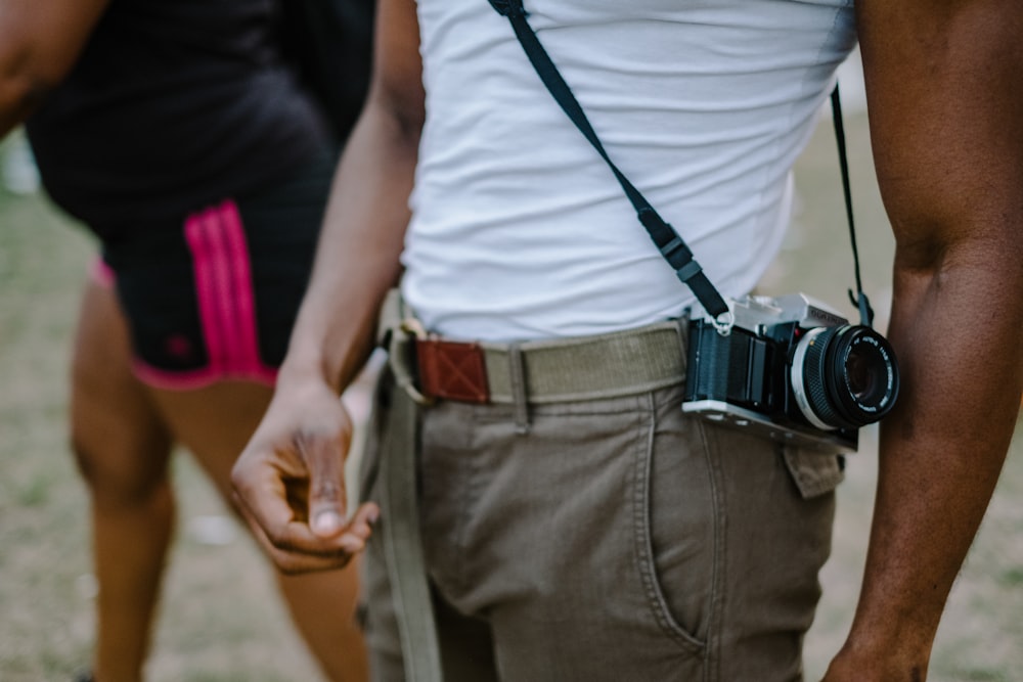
Q1. How far apart, point to point, are the belt loop at (519, 389) and the strap buckle at (406, 357)? Report lengths in centimeters. Return JSON.
A1. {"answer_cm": 11.2}

Q2. camera to the camera lens at (844, 376) distance pls
Report lengths in centimeters. Return JSON.
A2. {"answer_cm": 97.6}

Q3. How far does the camera sit from the film camera at (791, 373)? Report lengths in centimeters. Return JSON.
A3. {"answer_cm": 100.6}

Q4. Range to the strap buckle at (406, 357)? Report lengths in centimeters. Return JSON.
A4. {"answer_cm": 114.7}

Q5. the belt loop at (519, 389) further than 40 centimetres from cam
Return JSON.
A5. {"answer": true}

